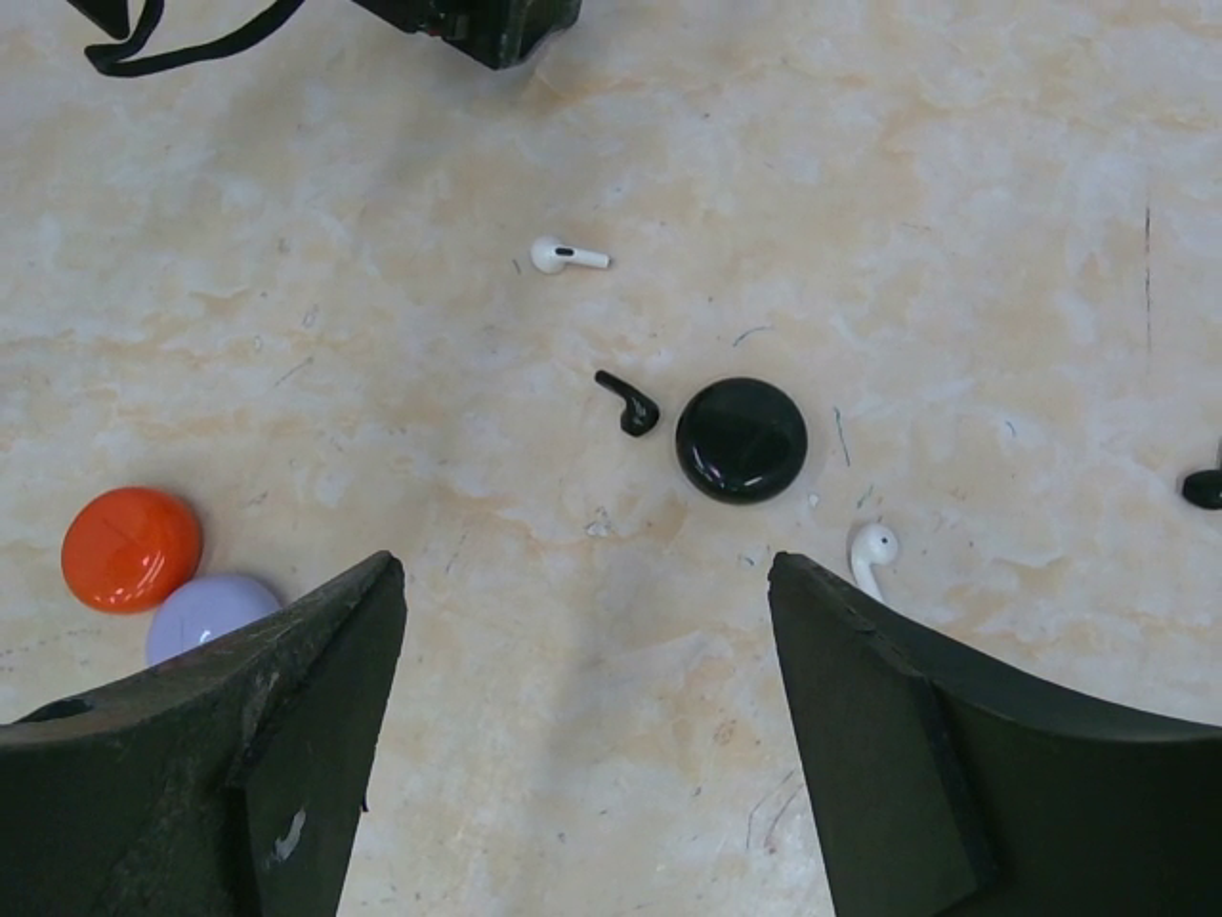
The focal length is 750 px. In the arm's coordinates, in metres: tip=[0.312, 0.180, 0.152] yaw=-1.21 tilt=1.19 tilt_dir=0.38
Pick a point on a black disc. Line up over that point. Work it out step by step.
Black disc: pixel (739, 438)
Going straight down, the gripper lands at: (618, 632)
Error right in the picture ≈ 0.046 m
Error up in the picture ≈ 0.068 m
Picture right, in the arm's axes = (cos(yaw), sin(yaw)) = (cos(-1.21), sin(-1.21)) = (0.353, -0.936)
Picture up, in the arm's axes = (-sin(yaw), cos(yaw)) = (0.936, 0.353)
Move = error right × picture right + error up × picture up = 0.046 × (0.353, -0.936) + 0.068 × (0.936, 0.353) = (0.080, -0.019) m
Goal = tip + move = (0.312, 0.180) + (0.080, -0.019) = (0.392, 0.161) m
Length of the move = √(0.080² + (-0.019)²) = 0.082 m
Lined up before the move (within 0.02 m)? 0.082 ≥ 0.02, so no
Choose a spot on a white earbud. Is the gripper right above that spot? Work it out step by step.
White earbud: pixel (554, 256)
Going straight down, the gripper lands at: (618, 632)
Error right in the picture ≈ -0.025 m
Error up in the picture ≈ 0.150 m
Picture right, in the arm's axes = (cos(yaw), sin(yaw)) = (cos(-1.21), sin(-1.21)) = (0.353, -0.936)
Picture up, in the arm's axes = (-sin(yaw), cos(yaw)) = (0.936, 0.353)
Move = error right × picture right + error up × picture up = -0.025 × (0.353, -0.936) + 0.150 × (0.936, 0.353) = (0.132, 0.076) m
Goal = tip + move = (0.312, 0.180) + (0.132, 0.076) = (0.444, 0.256) m
Length of the move = √(0.132² + 0.076²) = 0.152 m
Lined up (within 0.02 m)? 0.152 ≥ 0.02, so no
